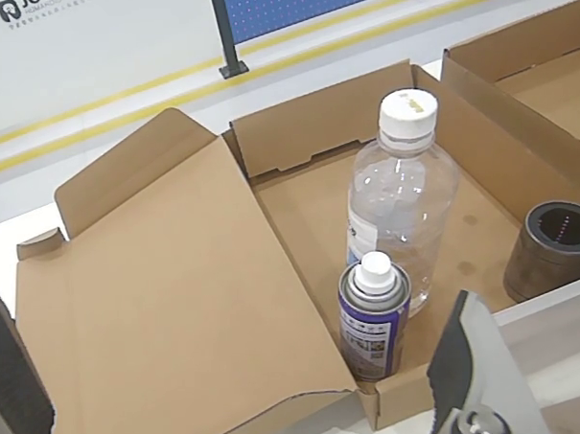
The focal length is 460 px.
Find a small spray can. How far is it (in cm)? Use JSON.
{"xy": [374, 289], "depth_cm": 27.4}
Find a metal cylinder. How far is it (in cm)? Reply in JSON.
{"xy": [562, 237], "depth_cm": 32.6}
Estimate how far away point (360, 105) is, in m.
0.487
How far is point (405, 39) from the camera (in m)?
2.209
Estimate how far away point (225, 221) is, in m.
0.404
